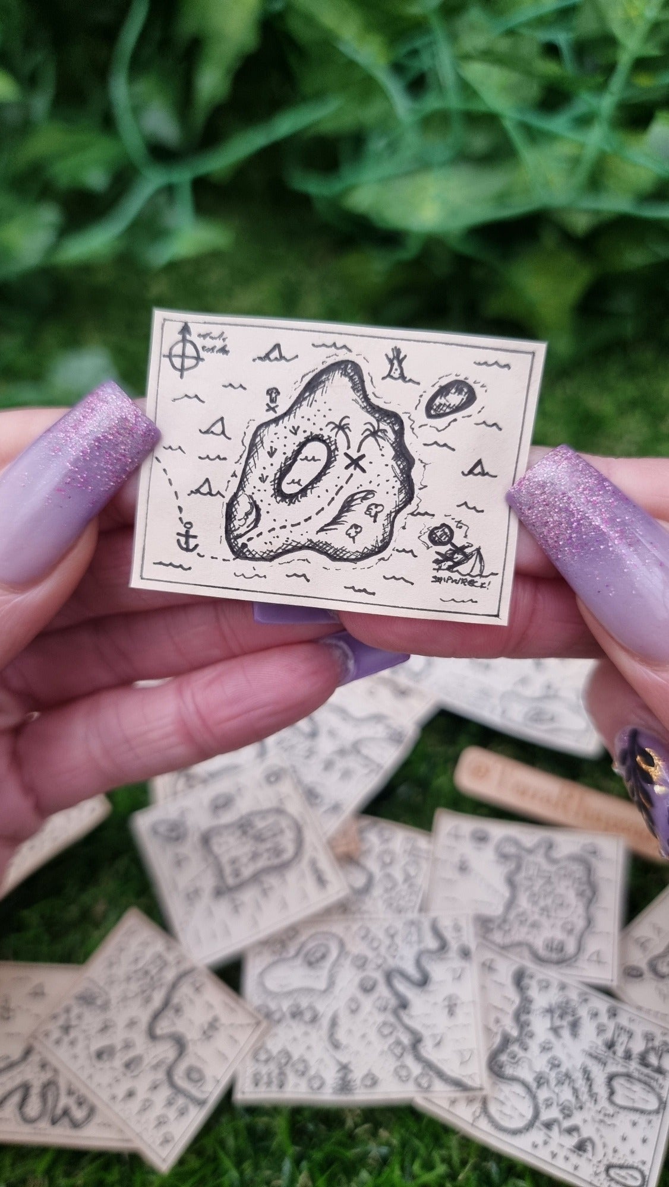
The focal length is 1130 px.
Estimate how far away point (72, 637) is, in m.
0.190
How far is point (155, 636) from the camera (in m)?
0.188
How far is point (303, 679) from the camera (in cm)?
17.4
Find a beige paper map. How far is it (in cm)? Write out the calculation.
Pixel: (335, 463)
Edges: (153, 452), (517, 473)
Span in the image = √((517 - 153)² + (473 - 452)²) = 365 px
Real span ≈ 5.3 cm
Depth = focal length × real span / span in the image = 1130 × 5.3 / 365 = 16.4 cm
